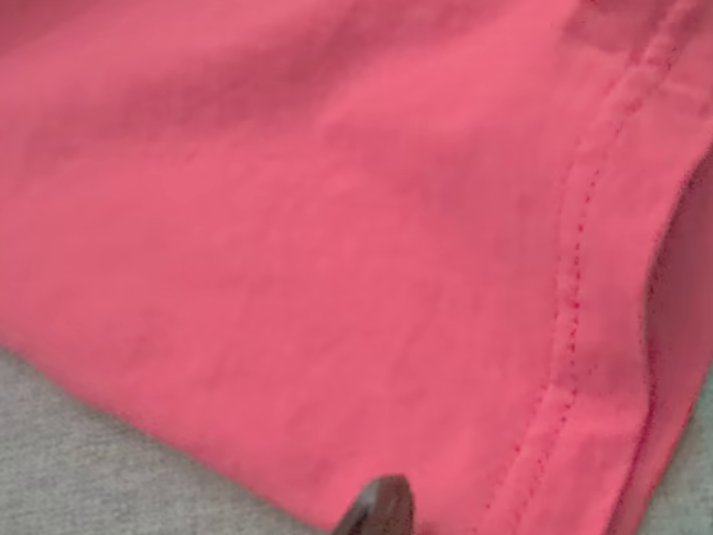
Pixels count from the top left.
1. Does the gap between the lens and pixel [651, 58] exceed 20 centimeters?
No.
2. What's the camera's distance to pixel [158, 170]?
17.2 centimeters.
3. Depth of pixel [529, 148] from the viewer?
12.7 centimeters.
4. What distance separates pixel [237, 491] from the camera?
13.1 centimeters.
5. From where this photo was taken, how far away is pixel [233, 233]?
15.6 centimeters.
